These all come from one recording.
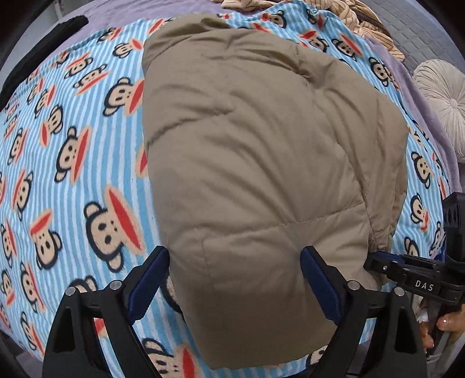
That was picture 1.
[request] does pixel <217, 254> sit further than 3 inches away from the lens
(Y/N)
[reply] Y.
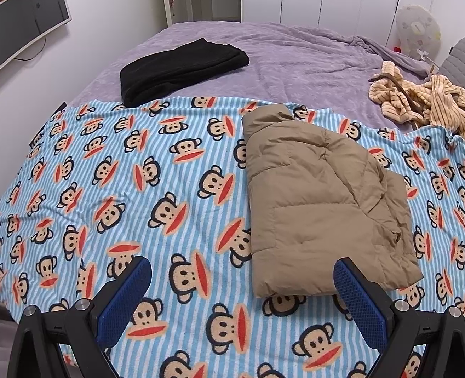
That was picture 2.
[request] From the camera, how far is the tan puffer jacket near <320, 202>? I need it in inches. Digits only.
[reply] 11.5
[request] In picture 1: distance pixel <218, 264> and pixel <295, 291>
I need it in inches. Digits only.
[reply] 2.3
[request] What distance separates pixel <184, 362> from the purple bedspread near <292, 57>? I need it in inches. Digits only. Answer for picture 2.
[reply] 41.7
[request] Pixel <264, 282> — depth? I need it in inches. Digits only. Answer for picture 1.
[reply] 4.0
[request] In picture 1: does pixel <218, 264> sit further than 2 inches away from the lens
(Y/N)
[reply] Y.
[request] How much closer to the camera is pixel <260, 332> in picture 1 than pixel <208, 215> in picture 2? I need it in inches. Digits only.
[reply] 11.6
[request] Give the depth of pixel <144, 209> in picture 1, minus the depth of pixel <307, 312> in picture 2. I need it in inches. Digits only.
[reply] -4.9
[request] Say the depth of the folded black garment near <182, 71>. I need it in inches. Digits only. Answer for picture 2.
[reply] 25.1
